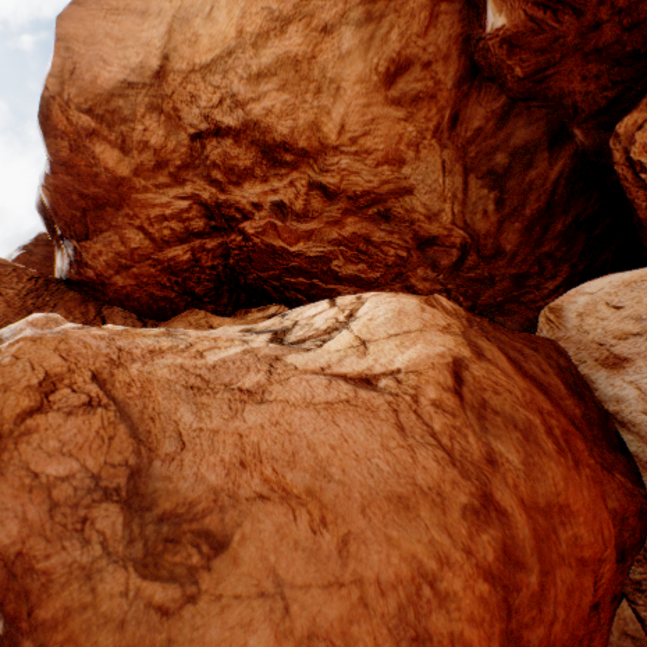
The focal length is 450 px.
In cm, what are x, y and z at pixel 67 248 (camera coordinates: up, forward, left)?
(355, 1986, 1216)

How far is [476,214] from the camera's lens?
16.0 metres

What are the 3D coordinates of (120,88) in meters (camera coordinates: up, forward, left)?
(8.07, 14.53, 7.02)

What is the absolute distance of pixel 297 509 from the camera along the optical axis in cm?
445

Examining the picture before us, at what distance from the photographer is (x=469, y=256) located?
16960 millimetres

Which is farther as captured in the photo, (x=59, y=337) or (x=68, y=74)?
(x=68, y=74)

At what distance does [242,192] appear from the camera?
1649cm

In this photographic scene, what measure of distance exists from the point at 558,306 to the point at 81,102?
51.3 ft

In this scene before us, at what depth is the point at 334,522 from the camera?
14.4 ft

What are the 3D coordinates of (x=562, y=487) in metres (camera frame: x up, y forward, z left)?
(-1.97, 5.70, -2.83)

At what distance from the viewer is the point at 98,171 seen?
16.0 meters

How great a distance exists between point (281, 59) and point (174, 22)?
385 cm

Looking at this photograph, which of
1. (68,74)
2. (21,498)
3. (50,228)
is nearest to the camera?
(21,498)

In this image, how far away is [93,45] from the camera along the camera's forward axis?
14156mm

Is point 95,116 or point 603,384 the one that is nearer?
point 603,384

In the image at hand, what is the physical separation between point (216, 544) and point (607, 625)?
19.5 feet

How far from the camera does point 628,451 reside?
762 centimetres

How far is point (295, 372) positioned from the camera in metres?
6.02

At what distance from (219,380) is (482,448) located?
132 inches

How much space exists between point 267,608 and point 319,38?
15.7 m

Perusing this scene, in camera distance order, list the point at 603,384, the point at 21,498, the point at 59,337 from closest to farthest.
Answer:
the point at 21,498 → the point at 59,337 → the point at 603,384

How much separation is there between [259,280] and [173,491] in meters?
16.5
